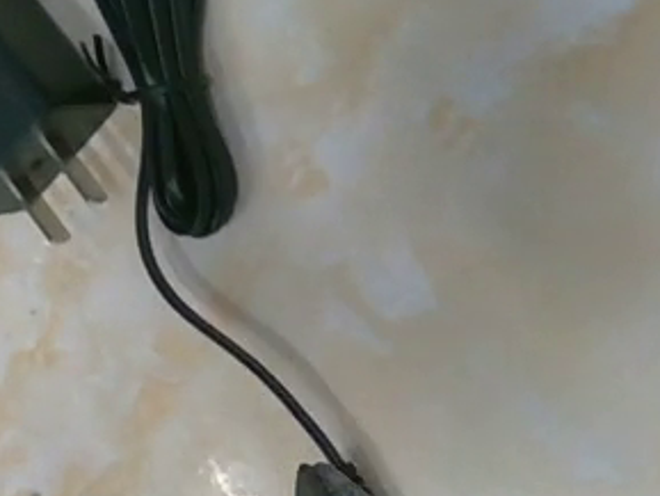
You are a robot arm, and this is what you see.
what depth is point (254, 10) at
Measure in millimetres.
191 millimetres

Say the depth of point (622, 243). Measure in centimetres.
17.5 centimetres

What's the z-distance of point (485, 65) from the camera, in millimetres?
178 millimetres

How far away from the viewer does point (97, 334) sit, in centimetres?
21.5 centimetres

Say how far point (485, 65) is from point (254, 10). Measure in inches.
1.8 inches

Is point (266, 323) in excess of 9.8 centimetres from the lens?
Yes

